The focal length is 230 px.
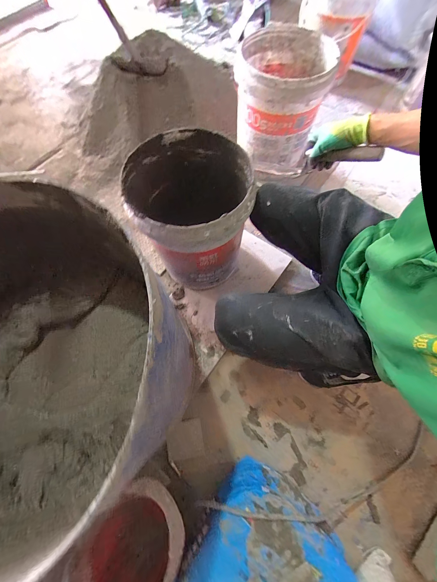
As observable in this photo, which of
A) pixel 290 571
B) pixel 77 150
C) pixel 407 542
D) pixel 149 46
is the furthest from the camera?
pixel 77 150

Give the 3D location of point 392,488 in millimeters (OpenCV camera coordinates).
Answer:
(441, 500, 594)

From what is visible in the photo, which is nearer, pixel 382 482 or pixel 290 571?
pixel 290 571

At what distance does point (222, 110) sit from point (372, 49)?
682 mm

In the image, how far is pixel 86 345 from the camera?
0.551 metres

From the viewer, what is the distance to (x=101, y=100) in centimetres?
92.1

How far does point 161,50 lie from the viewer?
35.01 inches

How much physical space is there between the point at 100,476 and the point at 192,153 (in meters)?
0.756

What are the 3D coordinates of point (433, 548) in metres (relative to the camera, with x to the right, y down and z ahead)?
(0.492, 0.590, 0.538)

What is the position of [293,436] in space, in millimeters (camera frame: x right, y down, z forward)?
(207, 402, 648)

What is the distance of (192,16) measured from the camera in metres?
1.213

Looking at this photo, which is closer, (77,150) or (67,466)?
(67,466)

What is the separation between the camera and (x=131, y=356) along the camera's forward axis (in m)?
0.551

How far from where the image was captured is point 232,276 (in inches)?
31.97

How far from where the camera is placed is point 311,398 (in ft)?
2.250

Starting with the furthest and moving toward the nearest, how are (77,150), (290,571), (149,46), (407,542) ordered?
(77,150), (149,46), (407,542), (290,571)

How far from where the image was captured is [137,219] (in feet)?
1.617

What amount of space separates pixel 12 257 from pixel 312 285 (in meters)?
0.843

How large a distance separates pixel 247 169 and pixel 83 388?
620 mm

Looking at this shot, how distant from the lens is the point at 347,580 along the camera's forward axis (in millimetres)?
432

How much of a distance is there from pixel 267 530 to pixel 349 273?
52.9 centimetres

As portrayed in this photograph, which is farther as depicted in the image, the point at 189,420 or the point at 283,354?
the point at 189,420

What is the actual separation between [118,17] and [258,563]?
252.5 centimetres
